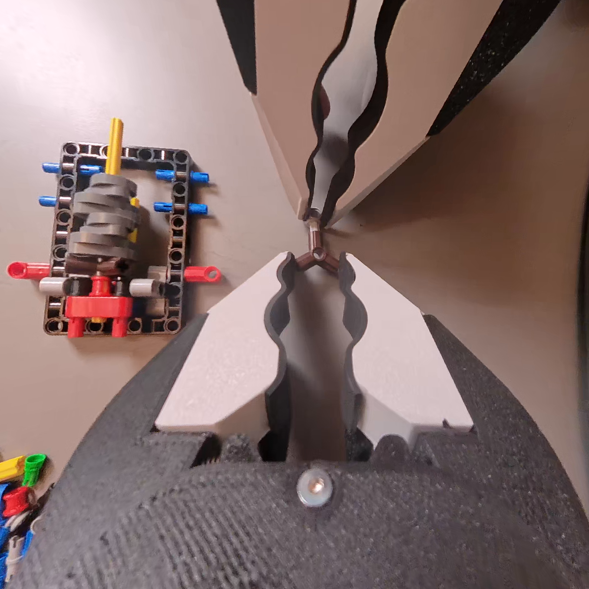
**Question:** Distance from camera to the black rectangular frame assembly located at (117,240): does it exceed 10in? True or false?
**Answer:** false

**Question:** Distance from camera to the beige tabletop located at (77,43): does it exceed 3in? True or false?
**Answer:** true

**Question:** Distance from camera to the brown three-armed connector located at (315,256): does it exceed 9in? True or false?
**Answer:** false

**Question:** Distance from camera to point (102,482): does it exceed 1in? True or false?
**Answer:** true

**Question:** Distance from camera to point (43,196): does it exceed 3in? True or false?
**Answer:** true

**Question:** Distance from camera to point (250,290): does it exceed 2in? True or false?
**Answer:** true

